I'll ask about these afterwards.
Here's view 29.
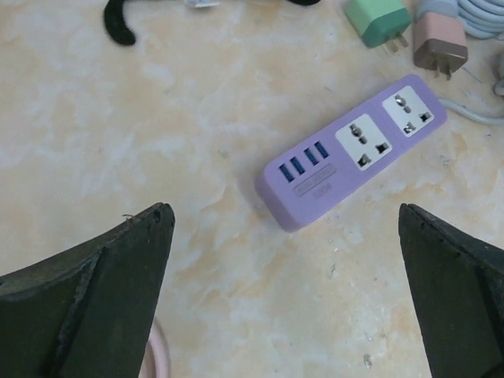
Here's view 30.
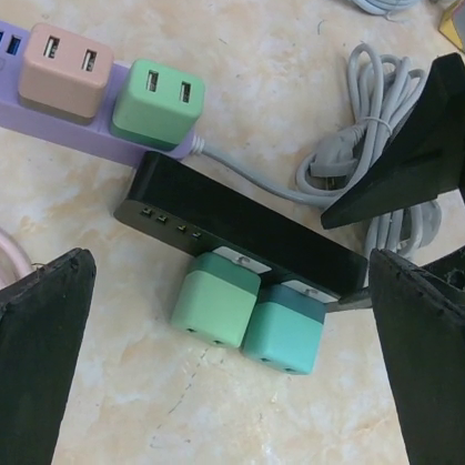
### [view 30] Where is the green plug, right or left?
left

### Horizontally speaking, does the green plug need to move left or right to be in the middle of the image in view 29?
left

